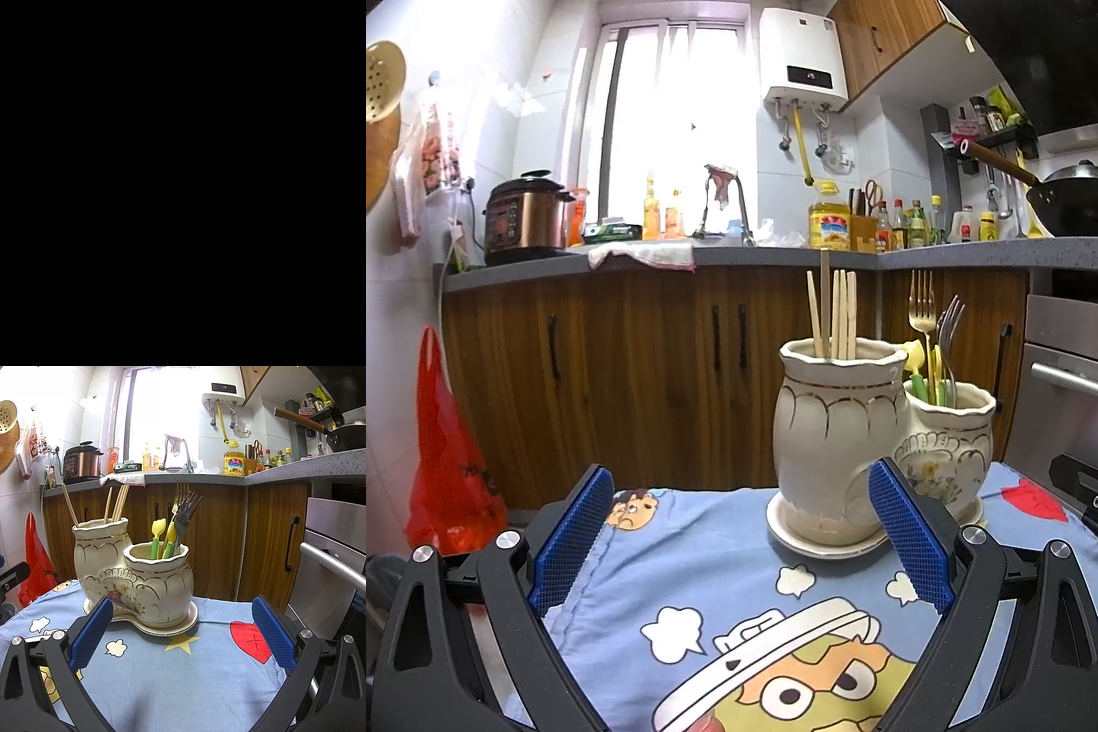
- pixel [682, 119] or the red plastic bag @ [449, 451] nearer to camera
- The red plastic bag @ [449, 451].
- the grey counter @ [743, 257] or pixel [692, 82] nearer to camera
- The grey counter @ [743, 257].
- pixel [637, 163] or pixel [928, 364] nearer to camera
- Pixel [928, 364].
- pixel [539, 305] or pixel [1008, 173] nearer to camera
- Pixel [1008, 173].
